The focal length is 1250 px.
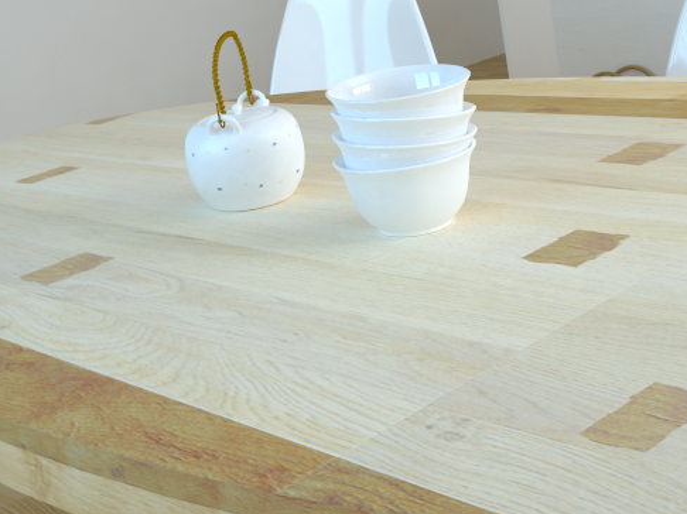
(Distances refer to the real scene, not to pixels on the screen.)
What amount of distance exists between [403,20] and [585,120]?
1.02 meters

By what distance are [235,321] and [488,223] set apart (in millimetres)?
308

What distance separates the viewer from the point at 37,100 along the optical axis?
4813mm

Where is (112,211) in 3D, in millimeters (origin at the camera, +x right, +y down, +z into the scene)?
(-300, -59, 1622)

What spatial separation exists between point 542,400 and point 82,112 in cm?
429

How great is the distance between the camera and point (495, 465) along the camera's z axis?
2.69ft

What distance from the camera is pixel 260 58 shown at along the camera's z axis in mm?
5542

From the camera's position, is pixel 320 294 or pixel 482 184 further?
pixel 482 184

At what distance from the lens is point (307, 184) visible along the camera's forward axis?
1592 millimetres

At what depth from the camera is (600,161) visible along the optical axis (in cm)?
147

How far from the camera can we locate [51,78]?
191 inches

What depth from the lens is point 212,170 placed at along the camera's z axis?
1480 millimetres

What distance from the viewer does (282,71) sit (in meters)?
2.70

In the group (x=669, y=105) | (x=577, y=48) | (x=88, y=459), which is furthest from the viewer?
(x=577, y=48)

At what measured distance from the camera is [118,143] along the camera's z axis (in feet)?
6.78

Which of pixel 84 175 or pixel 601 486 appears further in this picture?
pixel 84 175

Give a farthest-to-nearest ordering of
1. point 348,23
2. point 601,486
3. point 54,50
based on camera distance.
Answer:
1. point 54,50
2. point 348,23
3. point 601,486

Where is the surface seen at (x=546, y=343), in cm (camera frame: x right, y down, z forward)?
(16, 7, 99)

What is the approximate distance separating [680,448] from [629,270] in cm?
33

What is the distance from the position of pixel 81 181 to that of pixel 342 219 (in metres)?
0.57

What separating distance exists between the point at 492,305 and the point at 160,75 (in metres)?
4.28

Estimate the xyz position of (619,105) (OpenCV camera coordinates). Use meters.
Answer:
(0.38, -0.21, 1.73)

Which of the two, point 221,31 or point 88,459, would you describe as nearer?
point 88,459
